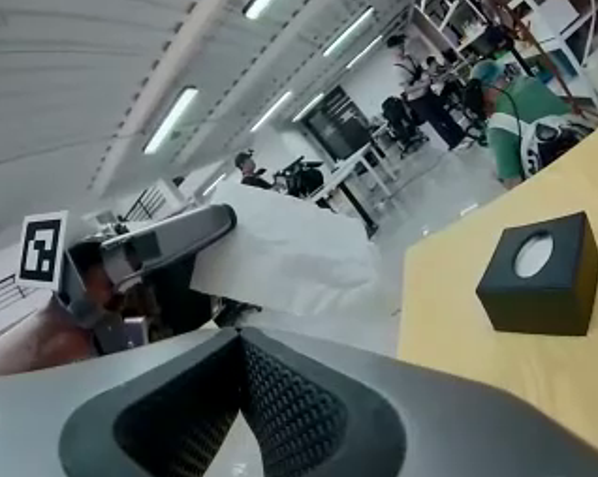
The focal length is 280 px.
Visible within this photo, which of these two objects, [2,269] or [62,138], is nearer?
[62,138]

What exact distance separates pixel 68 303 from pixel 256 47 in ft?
13.337

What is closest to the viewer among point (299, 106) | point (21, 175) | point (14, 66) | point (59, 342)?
point (59, 342)

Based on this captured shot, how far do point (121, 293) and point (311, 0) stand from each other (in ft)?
13.654

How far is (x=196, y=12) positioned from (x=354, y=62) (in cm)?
316.6

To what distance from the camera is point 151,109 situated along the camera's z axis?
8.576 feet

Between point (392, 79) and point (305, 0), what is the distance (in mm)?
1991

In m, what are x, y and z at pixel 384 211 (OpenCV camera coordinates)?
(1.065, -0.318, 3.559)

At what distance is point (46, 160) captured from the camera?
7.213ft

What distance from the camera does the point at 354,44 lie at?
4174mm

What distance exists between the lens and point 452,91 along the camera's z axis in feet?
16.029

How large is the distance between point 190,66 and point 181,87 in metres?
0.309

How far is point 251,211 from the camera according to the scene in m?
0.218

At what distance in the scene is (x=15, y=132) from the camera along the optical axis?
157.9 centimetres

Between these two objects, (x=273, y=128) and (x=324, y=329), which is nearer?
(x=324, y=329)

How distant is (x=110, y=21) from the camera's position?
1.420 m

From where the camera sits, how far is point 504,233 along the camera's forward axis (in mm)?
355

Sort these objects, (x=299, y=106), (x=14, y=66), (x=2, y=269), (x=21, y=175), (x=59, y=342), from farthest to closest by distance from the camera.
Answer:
(x=299, y=106) → (x=2, y=269) → (x=21, y=175) → (x=14, y=66) → (x=59, y=342)

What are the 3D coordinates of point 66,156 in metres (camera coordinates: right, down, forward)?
(-2.590, -0.839, 2.443)

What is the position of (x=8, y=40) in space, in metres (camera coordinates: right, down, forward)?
(-1.765, -1.168, 0.907)

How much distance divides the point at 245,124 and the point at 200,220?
14.968 feet

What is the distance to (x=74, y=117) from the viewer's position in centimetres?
203.0

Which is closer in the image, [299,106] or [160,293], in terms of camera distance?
[160,293]
